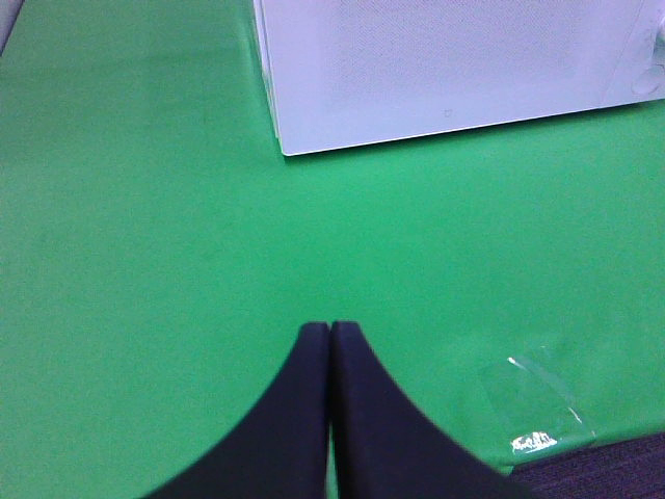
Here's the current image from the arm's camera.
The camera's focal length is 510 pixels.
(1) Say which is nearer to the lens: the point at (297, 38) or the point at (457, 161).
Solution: point at (297, 38)
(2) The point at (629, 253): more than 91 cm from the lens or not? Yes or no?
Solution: No.
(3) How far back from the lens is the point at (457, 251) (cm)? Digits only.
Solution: 45.3
